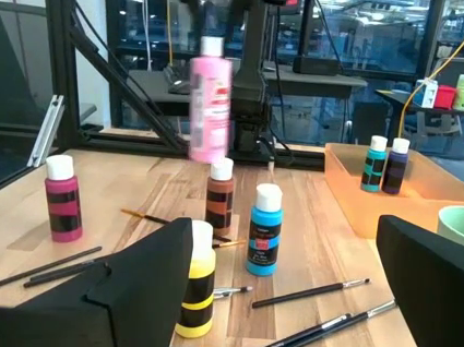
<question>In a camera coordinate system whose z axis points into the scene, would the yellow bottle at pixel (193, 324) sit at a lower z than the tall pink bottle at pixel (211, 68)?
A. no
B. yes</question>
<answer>B</answer>
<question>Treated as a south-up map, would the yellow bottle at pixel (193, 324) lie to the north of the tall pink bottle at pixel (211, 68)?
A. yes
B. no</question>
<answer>A</answer>
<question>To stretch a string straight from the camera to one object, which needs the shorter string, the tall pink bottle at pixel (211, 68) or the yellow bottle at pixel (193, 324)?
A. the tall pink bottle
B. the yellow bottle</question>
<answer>B</answer>
